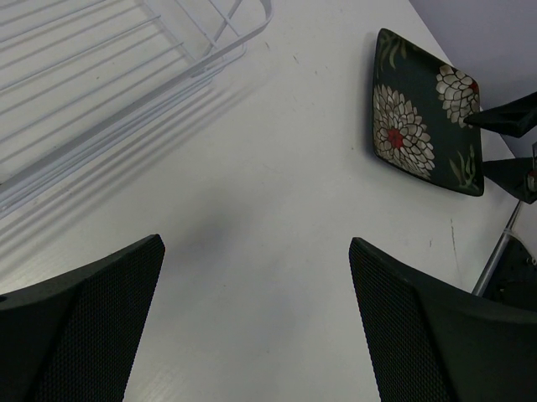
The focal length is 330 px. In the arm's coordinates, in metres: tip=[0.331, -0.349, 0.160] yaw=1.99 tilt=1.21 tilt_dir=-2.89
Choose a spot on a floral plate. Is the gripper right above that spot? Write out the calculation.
Floral plate: pixel (424, 98)
Spot straight below the gripper: (189, 268)
Offset right in the picture ≈ 0.293 m
Offset up in the picture ≈ 0.240 m
Picture right, in the arm's axes = (cos(yaw), sin(yaw)) = (cos(1.99), sin(1.99)) = (-0.407, 0.913)
Picture up, in the arm's axes = (-sin(yaw), cos(yaw)) = (-0.913, -0.407)
Move = offset right × picture right + offset up × picture up = 0.293 × (-0.407, 0.913) + 0.240 × (-0.913, -0.407) = (-0.338, 0.170) m
New position = tip + move = (0.331, -0.349) + (-0.338, 0.170) = (-0.007, -0.179) m
Length of the move = √((-0.338)² + 0.170²) = 0.378 m
Lined up (within 0.02 m)? 0.378 ≥ 0.02, so no
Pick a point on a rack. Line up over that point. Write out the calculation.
Rack: pixel (94, 69)
Spot straight below the gripper: (189, 268)
Offset right in the picture ≈ -0.096 m
Offset up in the picture ≈ 0.160 m
Picture right, in the arm's axes = (cos(yaw), sin(yaw)) = (cos(1.99), sin(1.99)) = (-0.407, 0.913)
Picture up, in the arm's axes = (-sin(yaw), cos(yaw)) = (-0.913, -0.407)
Move = offset right × picture right + offset up × picture up = -0.096 × (-0.407, 0.913) + 0.160 × (-0.913, -0.407) = (-0.107, -0.153) m
New position = tip + move = (0.331, -0.349) + (-0.107, -0.153) = (0.224, -0.502) m
Length of the move = √((-0.107)² + (-0.153)²) = 0.187 m
Lined up already (within 0.02 m)? 0.187 ≥ 0.02, so no
